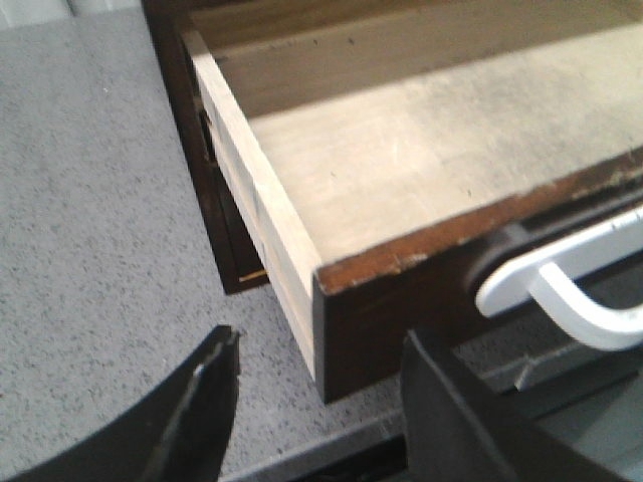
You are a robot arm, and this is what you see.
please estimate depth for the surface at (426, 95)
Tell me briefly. About 0.304 meters from the camera.
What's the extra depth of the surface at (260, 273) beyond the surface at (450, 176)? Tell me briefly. About 0.090 meters.
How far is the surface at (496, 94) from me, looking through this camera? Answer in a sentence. Its depth is about 0.303 meters.
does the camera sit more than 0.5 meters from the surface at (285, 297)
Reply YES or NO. NO
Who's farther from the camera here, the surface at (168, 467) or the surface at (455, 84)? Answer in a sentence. The surface at (455, 84) is more distant.
